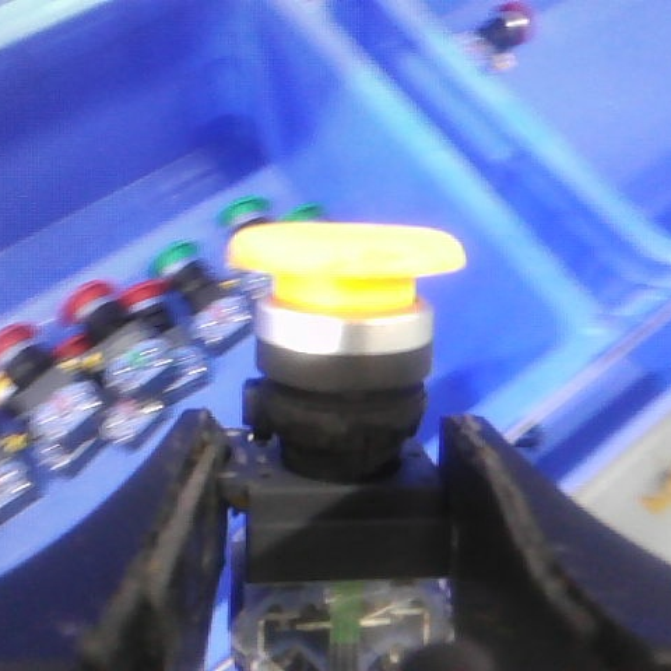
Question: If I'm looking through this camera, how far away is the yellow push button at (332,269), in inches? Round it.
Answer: 4 inches

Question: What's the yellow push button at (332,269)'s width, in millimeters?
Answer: 14 millimeters

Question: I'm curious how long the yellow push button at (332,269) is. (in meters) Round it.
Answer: 0.03 meters

